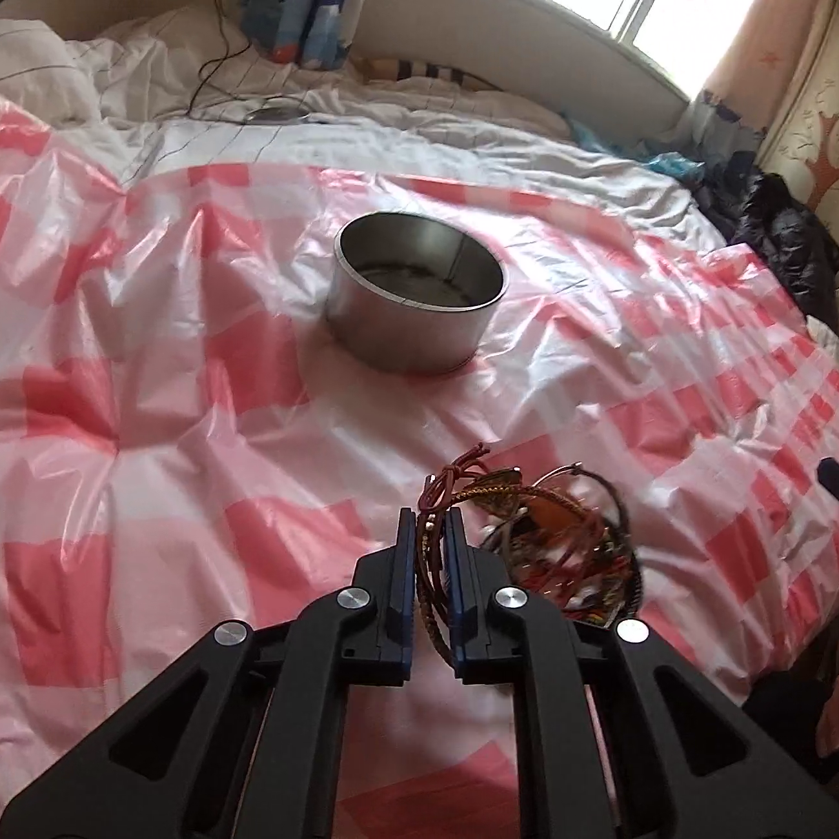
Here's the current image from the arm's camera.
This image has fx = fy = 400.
Give the depth of the pink checked plastic sheet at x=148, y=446 relative to the camera. [centimetres] Leave out the unit. Answer: 14.6
In the real world, how wide is the metal tin in centimetres? Leave out the unit. Answer: 8.5
